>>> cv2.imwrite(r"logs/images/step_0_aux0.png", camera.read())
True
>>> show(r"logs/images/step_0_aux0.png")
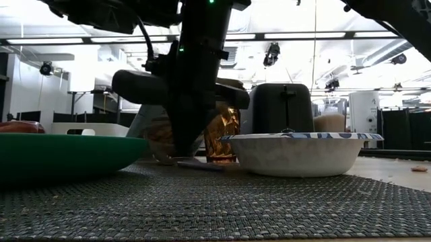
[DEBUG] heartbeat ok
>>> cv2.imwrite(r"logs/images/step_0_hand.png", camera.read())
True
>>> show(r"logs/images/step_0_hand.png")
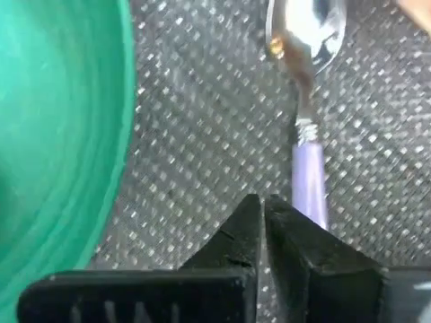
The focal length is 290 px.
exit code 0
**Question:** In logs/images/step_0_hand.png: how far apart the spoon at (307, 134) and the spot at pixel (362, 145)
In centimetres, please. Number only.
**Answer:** 2.7

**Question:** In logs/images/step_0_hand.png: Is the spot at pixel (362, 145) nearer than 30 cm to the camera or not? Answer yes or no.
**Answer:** yes

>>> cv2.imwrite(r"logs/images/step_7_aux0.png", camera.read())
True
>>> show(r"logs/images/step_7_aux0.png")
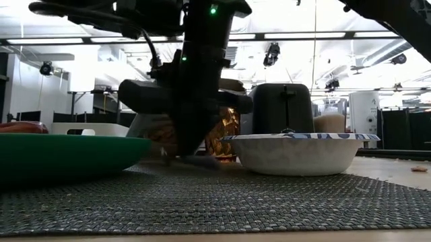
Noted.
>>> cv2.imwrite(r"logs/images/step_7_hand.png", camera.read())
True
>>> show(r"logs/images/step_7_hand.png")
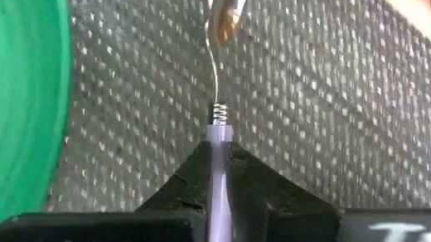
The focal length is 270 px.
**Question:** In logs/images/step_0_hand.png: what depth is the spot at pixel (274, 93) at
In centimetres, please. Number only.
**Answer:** 13.8

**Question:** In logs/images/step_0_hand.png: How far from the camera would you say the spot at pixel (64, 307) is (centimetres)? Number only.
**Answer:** 3.7

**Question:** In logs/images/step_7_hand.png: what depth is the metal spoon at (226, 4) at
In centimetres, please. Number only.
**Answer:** 13.6

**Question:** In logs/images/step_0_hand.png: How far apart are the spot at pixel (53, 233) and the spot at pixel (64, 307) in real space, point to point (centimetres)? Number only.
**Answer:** 11.1

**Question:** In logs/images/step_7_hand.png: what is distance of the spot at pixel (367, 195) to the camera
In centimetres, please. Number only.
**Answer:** 13.8

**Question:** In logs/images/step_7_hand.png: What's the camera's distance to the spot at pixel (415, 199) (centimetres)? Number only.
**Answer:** 13.9

